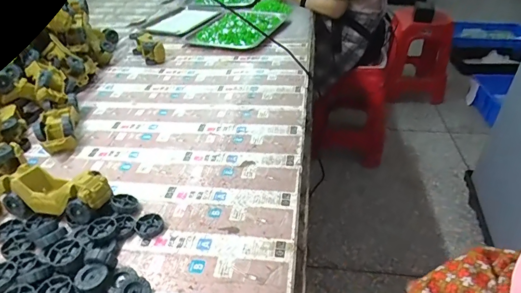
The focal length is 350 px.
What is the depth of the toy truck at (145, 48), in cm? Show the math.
Opposite edges: (130, 34), (164, 61)
Physical size ≈ 12.6 cm
Apparent size = sqrt((164 - 130)^2 + (61 - 34)^2) = 43 px
Depth = focal length * physical size / apparent size = 350 * 12.6 / 43 = 102.6 cm
